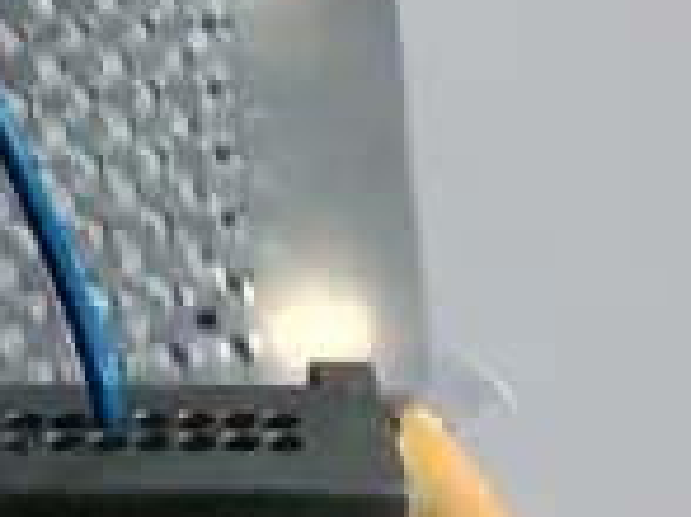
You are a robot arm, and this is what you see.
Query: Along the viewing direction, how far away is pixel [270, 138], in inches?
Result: It's 17.3 inches away.
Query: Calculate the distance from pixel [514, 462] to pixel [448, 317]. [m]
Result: approx 0.054 metres
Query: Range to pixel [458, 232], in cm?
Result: 47.3 centimetres from the camera.
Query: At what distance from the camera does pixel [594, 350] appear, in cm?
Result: Estimated at 48.9 centimetres.
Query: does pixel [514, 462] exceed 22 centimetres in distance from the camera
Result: yes
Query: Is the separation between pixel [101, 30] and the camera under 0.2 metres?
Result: no
